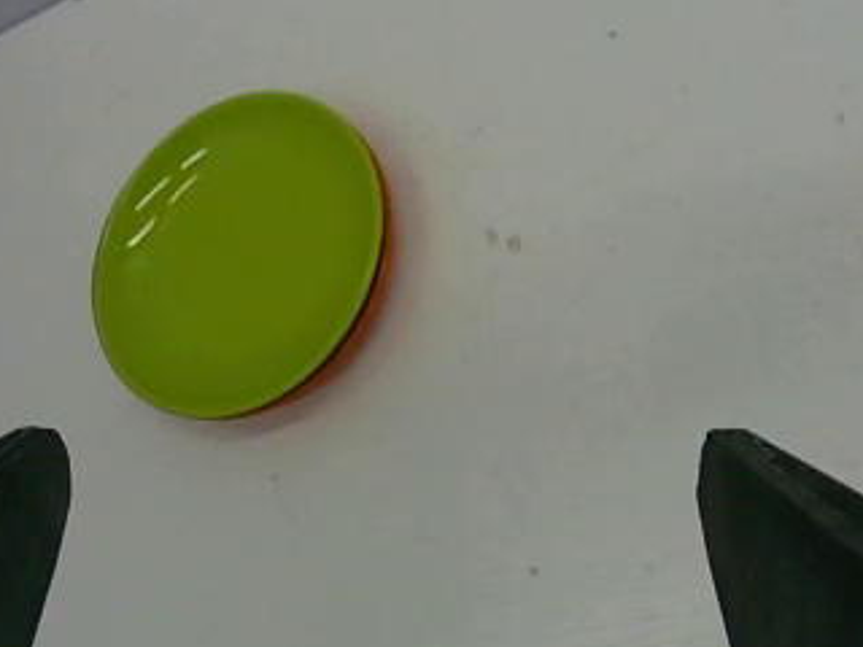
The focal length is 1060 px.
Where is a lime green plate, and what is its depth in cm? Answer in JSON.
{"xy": [238, 254], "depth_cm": 47.0}
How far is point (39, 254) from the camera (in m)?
0.551
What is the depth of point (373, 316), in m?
0.452
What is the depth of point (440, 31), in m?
0.476
